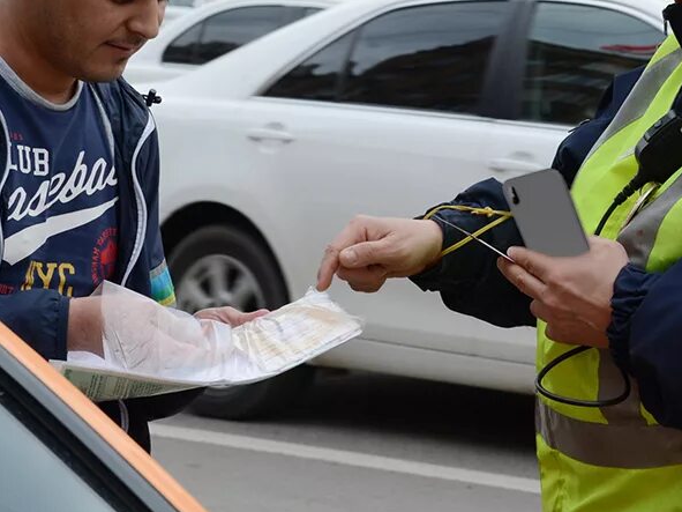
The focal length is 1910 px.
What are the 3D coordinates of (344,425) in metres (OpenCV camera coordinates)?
(0.01, 0.63, 7.19)

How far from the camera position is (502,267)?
2283mm

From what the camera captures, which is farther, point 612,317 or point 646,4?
point 646,4

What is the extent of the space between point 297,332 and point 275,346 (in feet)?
0.14

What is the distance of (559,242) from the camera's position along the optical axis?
2172 millimetres

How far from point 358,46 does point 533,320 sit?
454 cm

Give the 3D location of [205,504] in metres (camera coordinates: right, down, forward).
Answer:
(-0.42, 0.78, 6.08)

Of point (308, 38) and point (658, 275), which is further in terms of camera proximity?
point (308, 38)

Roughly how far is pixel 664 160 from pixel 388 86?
15.4 ft

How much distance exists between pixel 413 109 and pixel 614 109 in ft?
13.6

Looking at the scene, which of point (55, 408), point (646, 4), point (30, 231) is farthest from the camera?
point (646, 4)

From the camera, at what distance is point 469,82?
21.9 ft

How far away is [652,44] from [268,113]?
153 cm

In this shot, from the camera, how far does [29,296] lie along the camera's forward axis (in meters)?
2.42

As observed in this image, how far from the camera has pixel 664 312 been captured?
6.78 ft

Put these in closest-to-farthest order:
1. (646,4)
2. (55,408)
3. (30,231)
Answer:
(55,408) < (30,231) < (646,4)

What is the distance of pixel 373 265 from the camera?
250 centimetres

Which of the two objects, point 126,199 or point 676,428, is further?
point 126,199

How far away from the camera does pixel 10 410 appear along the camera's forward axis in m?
1.91

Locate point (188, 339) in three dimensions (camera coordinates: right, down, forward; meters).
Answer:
(-0.19, 0.10, 2.38)

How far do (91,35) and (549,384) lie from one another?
76 cm

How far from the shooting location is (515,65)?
21.6 ft

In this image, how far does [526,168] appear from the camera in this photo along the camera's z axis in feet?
20.7
